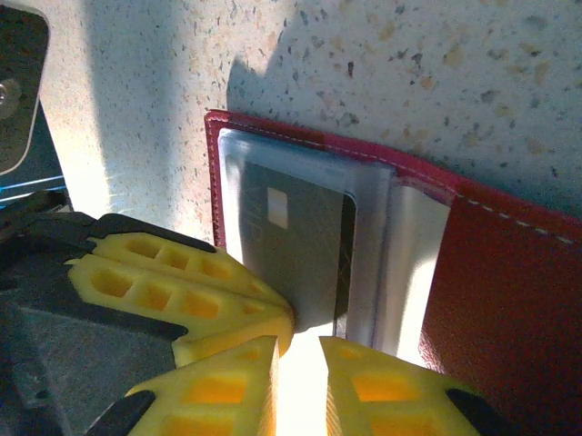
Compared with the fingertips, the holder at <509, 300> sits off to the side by 39 mm to the right.
